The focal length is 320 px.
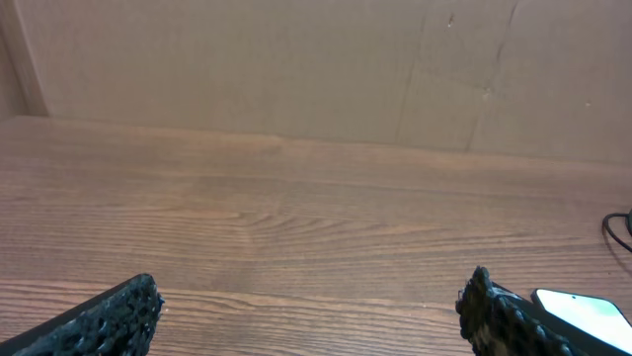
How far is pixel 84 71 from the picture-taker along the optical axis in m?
0.575

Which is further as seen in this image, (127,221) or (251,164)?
(251,164)

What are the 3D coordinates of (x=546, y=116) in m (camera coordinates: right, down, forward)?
(0.438, -0.118, 0.606)

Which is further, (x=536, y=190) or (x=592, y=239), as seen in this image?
(x=536, y=190)

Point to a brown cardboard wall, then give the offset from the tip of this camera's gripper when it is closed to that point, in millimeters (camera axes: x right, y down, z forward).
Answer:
(295, 68), offset (-37, -228, 475)

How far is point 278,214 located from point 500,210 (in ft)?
1.039

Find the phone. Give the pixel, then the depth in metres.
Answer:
(583,309), 0.304 metres

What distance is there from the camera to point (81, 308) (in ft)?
0.232

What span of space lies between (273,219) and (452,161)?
1.202ft

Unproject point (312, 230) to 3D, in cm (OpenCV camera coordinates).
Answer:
(-0.5, 6.3, 38.5)

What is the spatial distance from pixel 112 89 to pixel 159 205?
328 mm

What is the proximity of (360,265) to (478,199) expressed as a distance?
0.810 ft

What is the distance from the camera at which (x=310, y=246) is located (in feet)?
1.182

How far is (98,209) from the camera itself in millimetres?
386

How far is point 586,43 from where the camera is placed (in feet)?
1.780

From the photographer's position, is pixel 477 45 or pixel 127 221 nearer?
pixel 127 221

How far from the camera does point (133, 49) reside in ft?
1.824

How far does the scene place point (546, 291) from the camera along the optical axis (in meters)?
0.321

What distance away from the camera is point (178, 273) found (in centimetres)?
31.1
